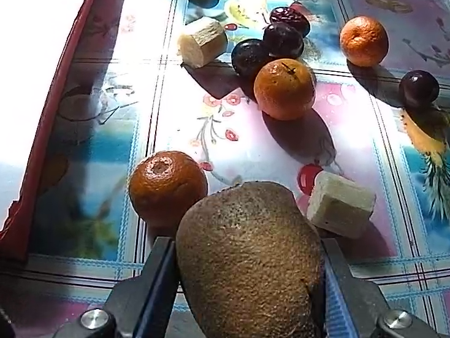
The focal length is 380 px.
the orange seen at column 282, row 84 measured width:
3.5 cm
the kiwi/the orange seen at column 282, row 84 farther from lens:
the orange
